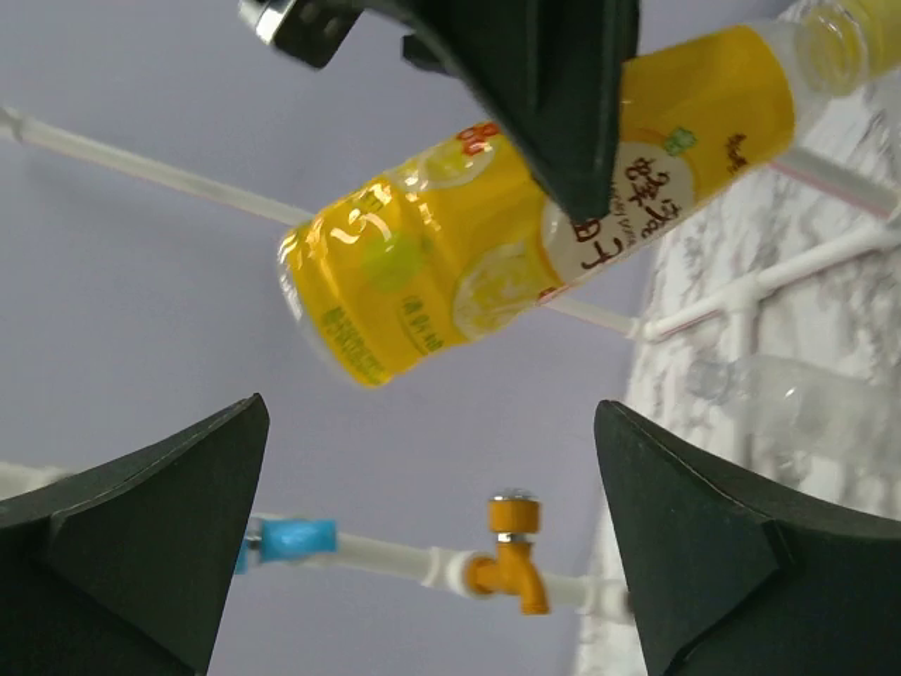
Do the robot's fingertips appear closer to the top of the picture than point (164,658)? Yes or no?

Yes.

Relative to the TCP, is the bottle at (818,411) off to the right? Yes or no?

yes

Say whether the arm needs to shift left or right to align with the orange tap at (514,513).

The orange tap at (514,513)? right.

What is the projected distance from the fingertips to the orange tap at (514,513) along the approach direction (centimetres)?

7.6 cm forward.

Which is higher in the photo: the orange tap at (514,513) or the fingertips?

The fingertips are higher in the photo.

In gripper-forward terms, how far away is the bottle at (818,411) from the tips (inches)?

Close to 5.1 in.

